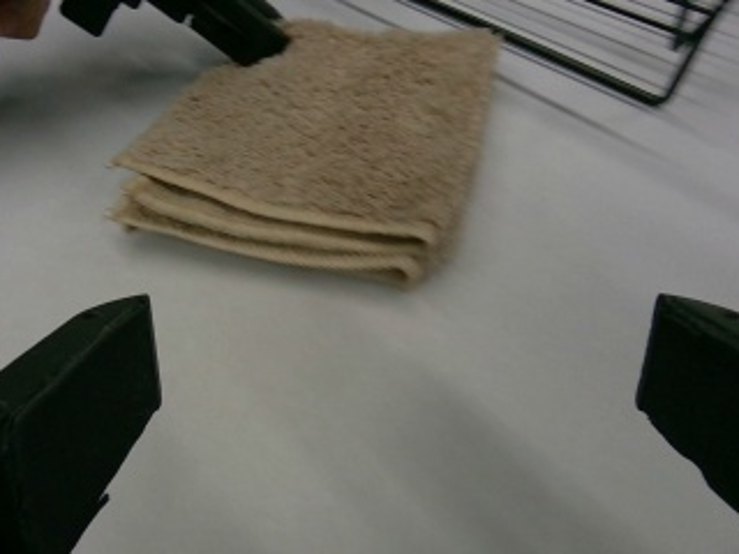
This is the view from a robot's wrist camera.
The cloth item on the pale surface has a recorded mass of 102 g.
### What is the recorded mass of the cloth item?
102 g

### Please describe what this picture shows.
A folded beige towel lies on a pale surface near a black wire rack, with dark gripper jaws at the lower left and right edges and another black object touching the towel at the upper left.

### What's the depth to the folded beige towel at (324,148) in cm? Format: JSON
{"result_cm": 18.9}

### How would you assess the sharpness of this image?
The image is somewhat blurry and lacks fine detail.

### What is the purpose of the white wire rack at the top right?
The wire rack is black, not white; its purpose is not evident.

